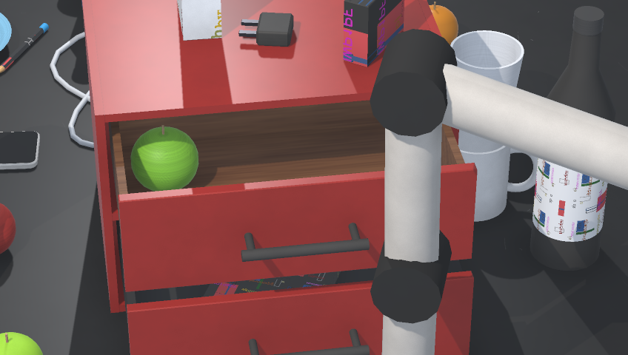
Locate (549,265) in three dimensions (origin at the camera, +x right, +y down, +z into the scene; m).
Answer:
(0.256, 0.095, 1.991)

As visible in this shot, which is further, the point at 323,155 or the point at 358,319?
the point at 323,155

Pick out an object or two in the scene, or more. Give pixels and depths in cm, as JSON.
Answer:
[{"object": "charger", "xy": [270, 29], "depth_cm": 188.2}]

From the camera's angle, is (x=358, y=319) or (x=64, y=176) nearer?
(x=358, y=319)

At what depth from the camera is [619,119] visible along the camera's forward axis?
7.313ft

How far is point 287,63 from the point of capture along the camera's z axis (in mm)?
1861

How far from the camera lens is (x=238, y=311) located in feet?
5.80

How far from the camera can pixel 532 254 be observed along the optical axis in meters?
2.01

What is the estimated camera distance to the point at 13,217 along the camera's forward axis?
2.00m

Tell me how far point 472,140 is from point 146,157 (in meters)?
0.43

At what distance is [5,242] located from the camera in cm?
198.2

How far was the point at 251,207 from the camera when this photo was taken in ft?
5.62

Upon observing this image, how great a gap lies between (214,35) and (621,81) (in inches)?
24.92

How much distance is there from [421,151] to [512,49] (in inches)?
25.28

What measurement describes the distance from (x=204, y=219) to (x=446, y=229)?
0.24 m

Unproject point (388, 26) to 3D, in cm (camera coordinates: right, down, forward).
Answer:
(7.6, -15.5, 187.4)

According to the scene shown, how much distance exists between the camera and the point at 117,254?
6.543 feet

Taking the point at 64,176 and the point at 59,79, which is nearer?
the point at 64,176
